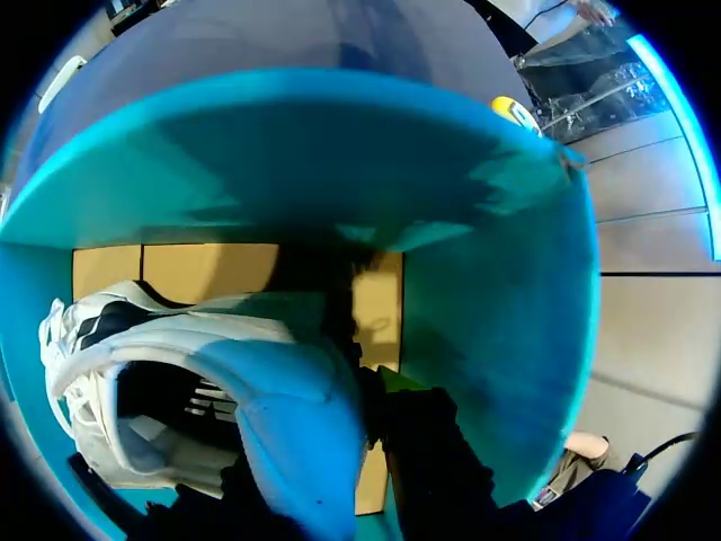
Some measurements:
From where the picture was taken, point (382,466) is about 6.6 inches away.
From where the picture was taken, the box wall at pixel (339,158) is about 2.0 inches away.
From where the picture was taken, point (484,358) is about 3.1 inches away.
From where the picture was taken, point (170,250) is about 5.5 inches away.
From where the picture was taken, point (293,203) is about 3.1 inches away.
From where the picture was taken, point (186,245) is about 5.7 inches away.
